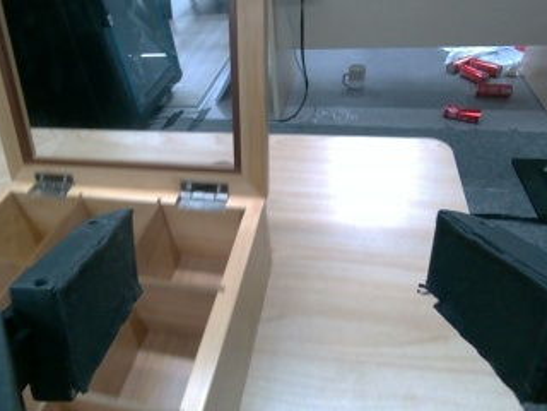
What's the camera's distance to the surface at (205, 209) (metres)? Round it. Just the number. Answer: 0.27
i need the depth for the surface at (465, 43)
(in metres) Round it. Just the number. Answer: 1.42
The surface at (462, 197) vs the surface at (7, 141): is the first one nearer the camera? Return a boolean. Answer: False
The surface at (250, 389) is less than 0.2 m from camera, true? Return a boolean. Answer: False
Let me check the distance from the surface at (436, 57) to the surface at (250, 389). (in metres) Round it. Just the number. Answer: 2.28
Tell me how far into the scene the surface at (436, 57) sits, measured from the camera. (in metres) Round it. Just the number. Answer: 2.10
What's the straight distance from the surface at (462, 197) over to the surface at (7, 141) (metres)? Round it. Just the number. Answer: 0.41
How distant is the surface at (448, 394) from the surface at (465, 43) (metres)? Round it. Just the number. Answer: 1.51
